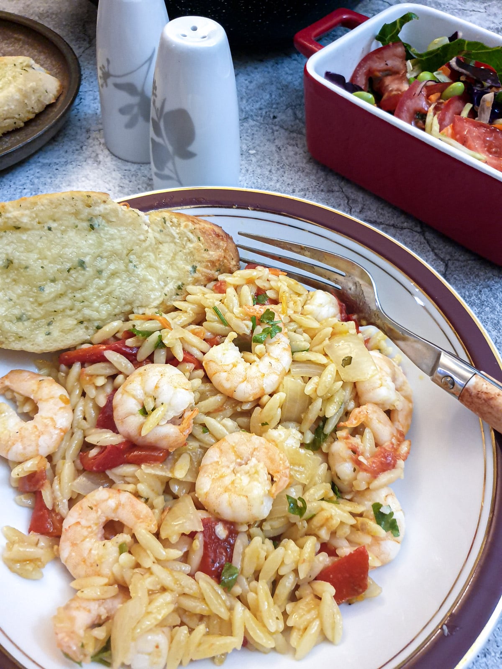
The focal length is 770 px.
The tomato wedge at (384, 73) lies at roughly 491 millimetres from the camera.
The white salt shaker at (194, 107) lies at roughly 408 millimetres from the camera.
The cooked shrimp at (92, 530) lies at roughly 307 millimetres from the camera.
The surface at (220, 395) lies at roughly 347 millimetres from the camera.
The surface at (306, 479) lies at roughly 332 millimetres from the camera.
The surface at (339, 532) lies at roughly 323 millimetres from the camera.
